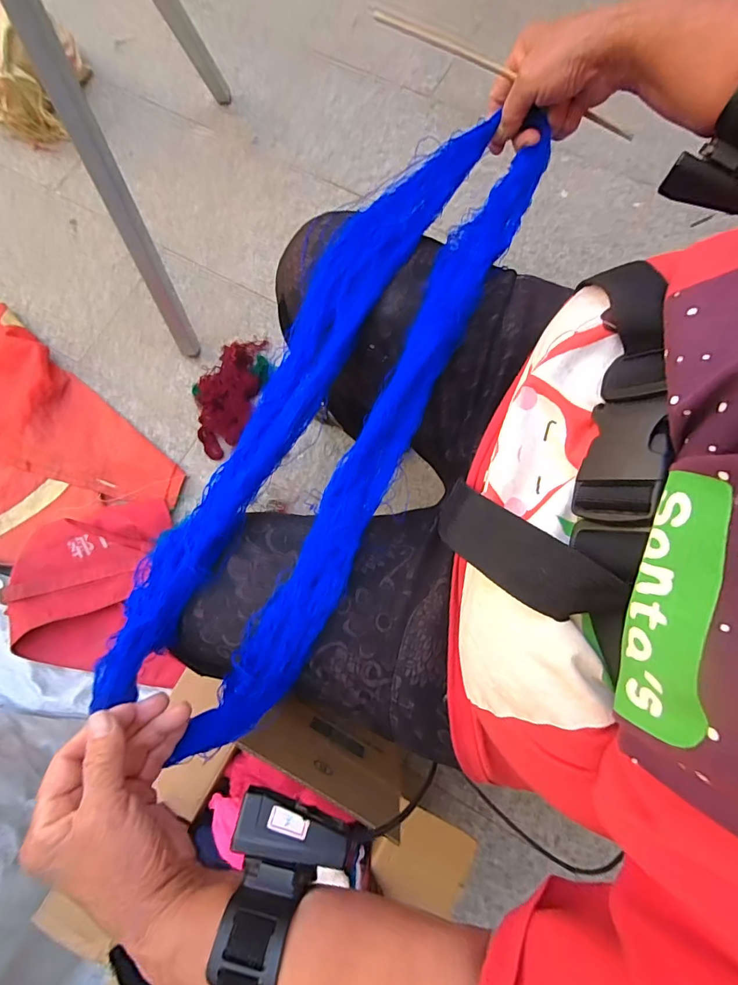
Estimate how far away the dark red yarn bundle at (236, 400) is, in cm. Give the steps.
Opposite edges: (266, 340), (207, 457)
Physical span ≈ 24.9 cm
Span in pixels = sqrt((266 - 207)^2 + (457 - 340)^2) = 131 px
Focal length ≈ 450 px
Distance = focal length * physical span / span in pixels = 450 * 24.9 / 131 = 85.5 cm
